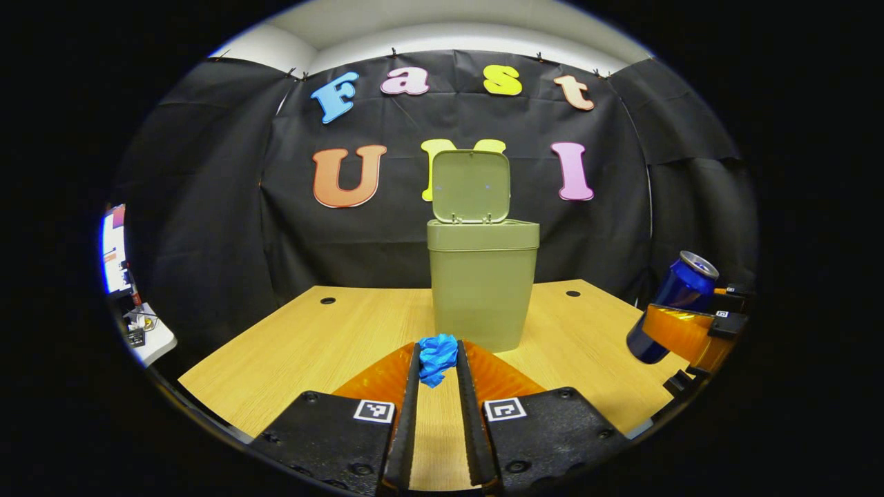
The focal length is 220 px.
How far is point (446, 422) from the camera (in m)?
0.218
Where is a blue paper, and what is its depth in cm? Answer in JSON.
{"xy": [437, 346], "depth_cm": 13.4}
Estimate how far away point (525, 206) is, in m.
0.747
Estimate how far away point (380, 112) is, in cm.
68.3
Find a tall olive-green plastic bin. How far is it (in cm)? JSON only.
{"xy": [483, 244], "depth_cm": 32.4}
